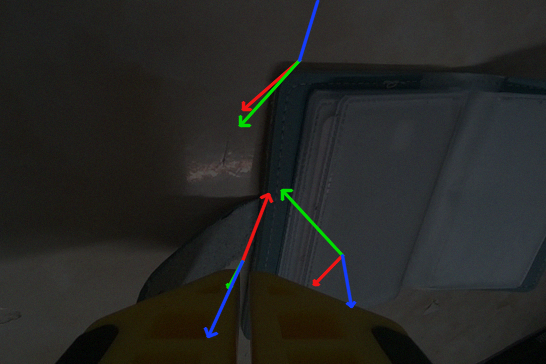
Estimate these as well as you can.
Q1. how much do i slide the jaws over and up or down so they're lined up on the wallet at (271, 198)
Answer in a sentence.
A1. Relative to where the gripper currently aims, the wallet at (271, 198) lies 8 millimetres right and 8 millimetres up.

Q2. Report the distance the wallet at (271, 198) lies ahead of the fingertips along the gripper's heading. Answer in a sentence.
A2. Along the tool axis, the wallet at (271, 198) sits beyond the tool tip by 29 millimetres.

